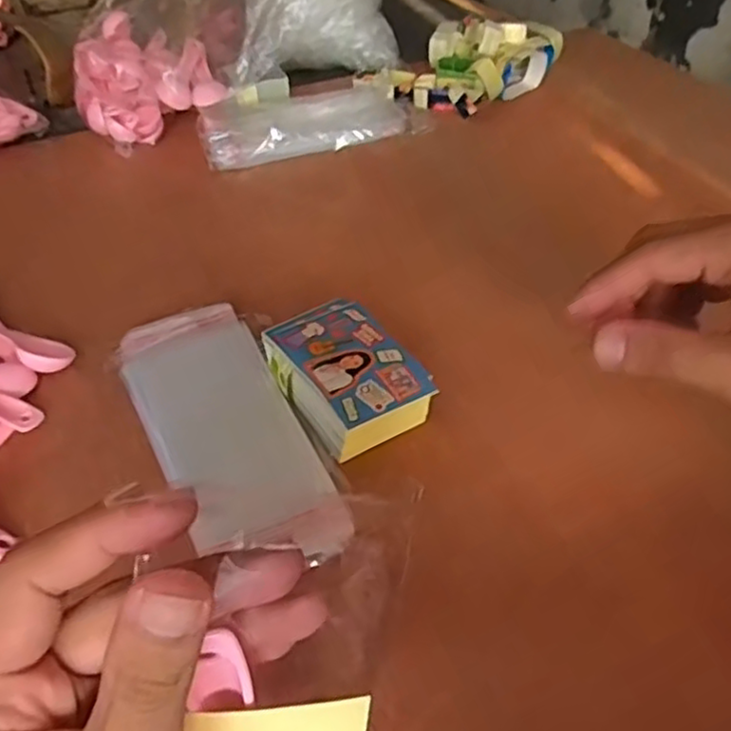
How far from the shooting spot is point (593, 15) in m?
1.719

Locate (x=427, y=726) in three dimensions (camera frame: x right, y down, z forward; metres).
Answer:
(0.027, 0.156, 0.298)

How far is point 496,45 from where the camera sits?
0.840 m

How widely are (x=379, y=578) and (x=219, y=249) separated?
0.357 m

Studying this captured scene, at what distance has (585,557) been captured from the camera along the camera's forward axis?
0.353 m

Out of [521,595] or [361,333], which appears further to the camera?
[361,333]

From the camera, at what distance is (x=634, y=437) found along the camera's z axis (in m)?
0.389

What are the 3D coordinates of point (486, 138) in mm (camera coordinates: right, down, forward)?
(128, -241, 731)

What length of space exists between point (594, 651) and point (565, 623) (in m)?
0.018

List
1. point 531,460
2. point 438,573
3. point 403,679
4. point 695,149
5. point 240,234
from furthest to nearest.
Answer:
point 695,149, point 240,234, point 531,460, point 438,573, point 403,679

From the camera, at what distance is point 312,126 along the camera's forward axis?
71.6cm

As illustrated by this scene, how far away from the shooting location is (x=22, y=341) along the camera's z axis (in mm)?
469

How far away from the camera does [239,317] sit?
50.4 cm

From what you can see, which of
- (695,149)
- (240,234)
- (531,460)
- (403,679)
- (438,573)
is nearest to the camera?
(403,679)

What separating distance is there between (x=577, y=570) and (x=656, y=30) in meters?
1.552

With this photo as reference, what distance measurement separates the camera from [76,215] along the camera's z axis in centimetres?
66.2

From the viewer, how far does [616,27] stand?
1.649 metres

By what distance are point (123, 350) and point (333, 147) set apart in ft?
1.118

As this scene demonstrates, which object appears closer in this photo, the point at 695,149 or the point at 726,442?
the point at 726,442

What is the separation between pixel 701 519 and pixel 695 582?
1.30 inches

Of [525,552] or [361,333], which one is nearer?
[525,552]

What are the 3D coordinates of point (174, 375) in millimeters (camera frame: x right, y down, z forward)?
(-126, 7, 456)

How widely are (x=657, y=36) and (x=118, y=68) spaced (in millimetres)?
1286
